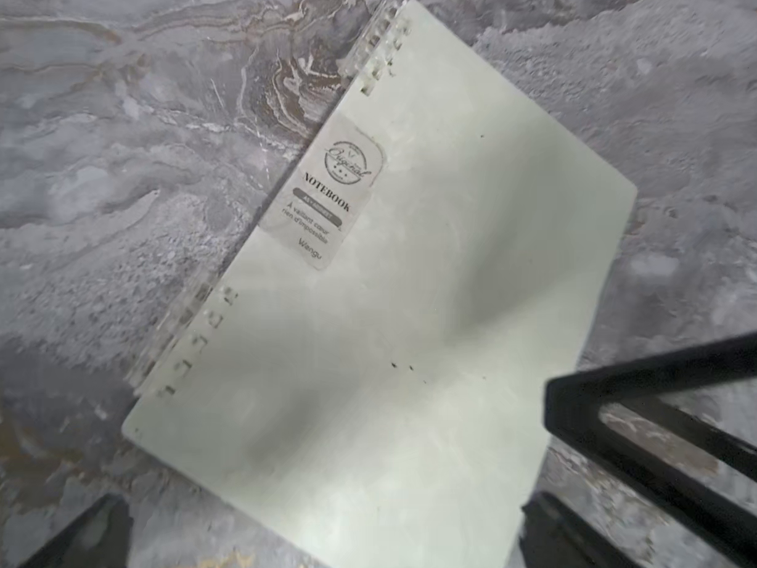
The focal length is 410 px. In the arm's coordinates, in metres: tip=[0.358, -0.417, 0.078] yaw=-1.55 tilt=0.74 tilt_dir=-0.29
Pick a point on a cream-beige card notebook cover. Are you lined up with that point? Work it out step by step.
Cream-beige card notebook cover: at (341, 395)
Going straight down, the gripper lands at: (287, 470)
Error right in the picture ≈ 0.021 m
Error up in the picture ≈ 0.025 m
Picture right, in the arm's axes = (cos(yaw), sin(yaw)) = (cos(-1.55), sin(-1.55)) = (0.021, -1.000)
Picture up, in the arm's axes = (-sin(yaw), cos(yaw)) = (1.000, 0.021)
Move = error right × picture right + error up × picture up = 0.021 × (0.021, -1.000) + 0.025 × (1.000, 0.021) = (0.025, -0.020) m
Target = tip + move = (0.358, -0.417) + (0.025, -0.020) = (0.383, -0.437) m
Distance to move = √(0.025² + (-0.020)²) = 0.032 m
Lined up (within 0.02 m)? 0.032 ≥ 0.02, so no
